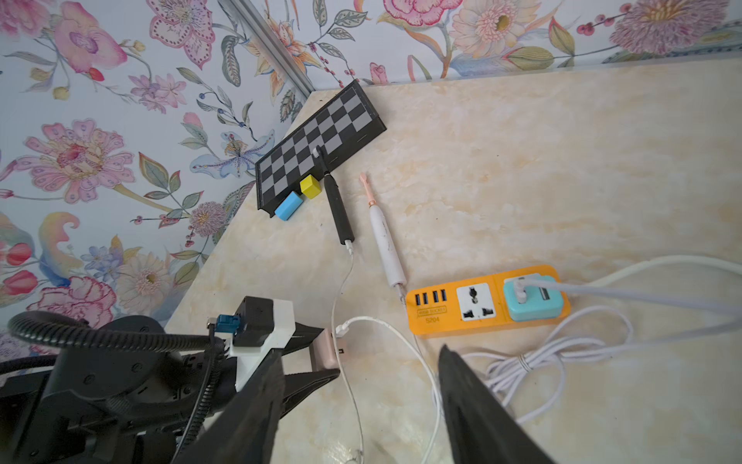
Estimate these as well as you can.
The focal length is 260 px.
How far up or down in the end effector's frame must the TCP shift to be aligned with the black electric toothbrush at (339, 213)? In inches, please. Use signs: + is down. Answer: 4.0
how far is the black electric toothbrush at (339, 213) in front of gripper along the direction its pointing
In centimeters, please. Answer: 34.8
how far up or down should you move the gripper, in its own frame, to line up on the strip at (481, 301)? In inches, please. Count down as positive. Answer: 4.1
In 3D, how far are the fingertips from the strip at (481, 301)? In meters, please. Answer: 0.223
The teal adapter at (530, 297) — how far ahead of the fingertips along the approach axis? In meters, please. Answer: 0.115
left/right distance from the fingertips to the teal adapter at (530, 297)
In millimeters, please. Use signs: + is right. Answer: 146
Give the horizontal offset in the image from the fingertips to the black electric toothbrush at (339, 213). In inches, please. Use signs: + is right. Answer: -1.7
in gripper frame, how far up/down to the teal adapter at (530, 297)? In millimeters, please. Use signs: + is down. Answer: 69
